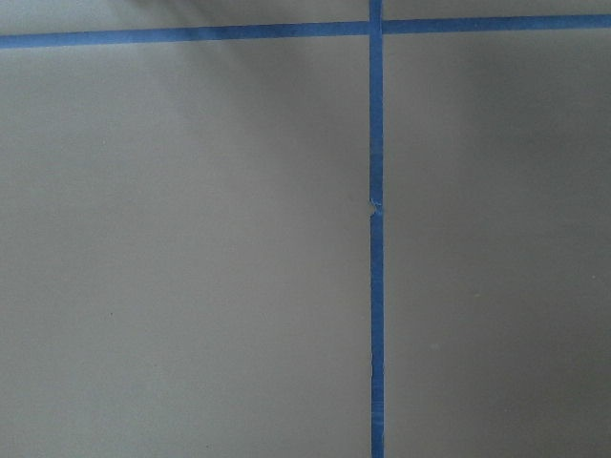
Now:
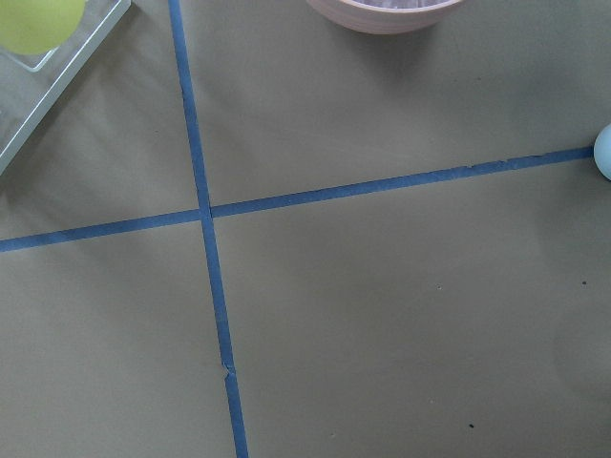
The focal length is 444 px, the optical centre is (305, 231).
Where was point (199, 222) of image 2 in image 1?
[366, 37]
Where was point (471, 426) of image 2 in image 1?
out of view
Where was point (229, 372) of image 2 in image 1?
[376, 210]
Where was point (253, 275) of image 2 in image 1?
[419, 107]
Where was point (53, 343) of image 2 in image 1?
[192, 151]
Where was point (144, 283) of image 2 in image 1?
[297, 99]
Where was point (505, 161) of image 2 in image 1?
out of view
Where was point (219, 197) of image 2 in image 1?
[393, 10]
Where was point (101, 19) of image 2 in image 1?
out of view
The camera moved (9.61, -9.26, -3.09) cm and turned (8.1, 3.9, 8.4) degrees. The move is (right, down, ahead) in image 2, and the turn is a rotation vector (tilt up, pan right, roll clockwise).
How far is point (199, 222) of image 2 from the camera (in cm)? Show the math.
In image 1: (366, 37)
Lens distortion: small
Corrected for the turn = (366, 37) rotated by (-8.1, -3.9, -8.4) degrees = (310, 104)
Shift in y = 104 - 222 = -118 px
Pixels from centre = 104 - 231 = -127 px
Depth = (focal length · move down - pixels from centre · move ahead) / shift = (444 · (-9.26) - (-127) · (-3.09)) / (-118) = (-4111.44 - 392.43) / (-118) = -4503.87 / (-118) = 38.2 cm
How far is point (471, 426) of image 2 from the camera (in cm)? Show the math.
In image 1: out of view, so can't triangulate
Depth ≈ 38.2 cm
